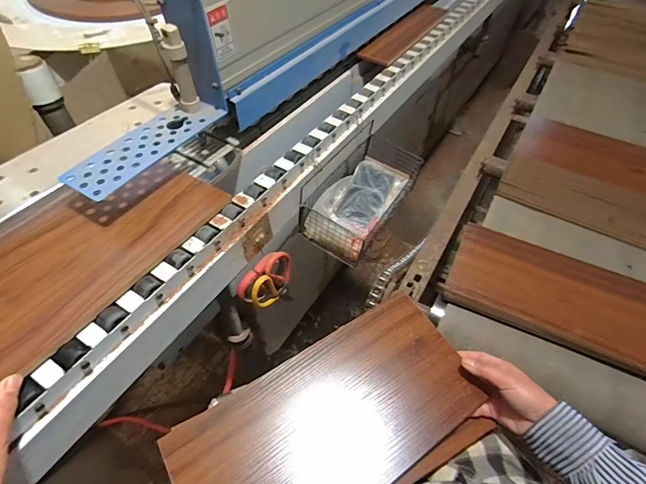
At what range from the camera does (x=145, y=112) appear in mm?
643

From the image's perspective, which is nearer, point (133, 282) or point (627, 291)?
point (133, 282)

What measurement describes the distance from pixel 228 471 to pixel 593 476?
40.8 cm

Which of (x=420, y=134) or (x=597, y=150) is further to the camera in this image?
(x=420, y=134)

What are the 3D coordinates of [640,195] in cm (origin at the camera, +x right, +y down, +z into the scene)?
(69.7, -10.1, 75.9)

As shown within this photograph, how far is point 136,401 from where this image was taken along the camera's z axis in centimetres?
122.6

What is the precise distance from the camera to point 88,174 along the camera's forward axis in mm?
494

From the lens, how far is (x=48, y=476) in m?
1.11

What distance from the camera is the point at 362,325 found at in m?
0.55

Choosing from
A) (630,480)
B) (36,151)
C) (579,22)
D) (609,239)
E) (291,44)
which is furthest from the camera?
(579,22)

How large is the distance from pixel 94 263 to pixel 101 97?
186.8cm

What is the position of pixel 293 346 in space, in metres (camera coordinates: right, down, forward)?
(-0.102, 0.384, 1.363)

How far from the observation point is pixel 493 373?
1.512 feet

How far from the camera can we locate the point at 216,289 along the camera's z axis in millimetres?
556

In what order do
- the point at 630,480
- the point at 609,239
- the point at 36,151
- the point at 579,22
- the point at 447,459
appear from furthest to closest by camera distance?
the point at 579,22, the point at 609,239, the point at 36,151, the point at 447,459, the point at 630,480

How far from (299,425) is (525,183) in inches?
29.51

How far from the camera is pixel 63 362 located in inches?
15.99

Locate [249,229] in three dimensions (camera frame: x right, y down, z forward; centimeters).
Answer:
(-10.7, -1.8, 55.4)

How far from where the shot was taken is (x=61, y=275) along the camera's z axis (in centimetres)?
46.7

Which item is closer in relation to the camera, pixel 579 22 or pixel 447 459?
pixel 447 459

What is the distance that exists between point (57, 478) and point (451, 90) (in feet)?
6.84

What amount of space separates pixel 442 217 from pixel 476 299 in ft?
1.03

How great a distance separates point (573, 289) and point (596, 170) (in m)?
0.30
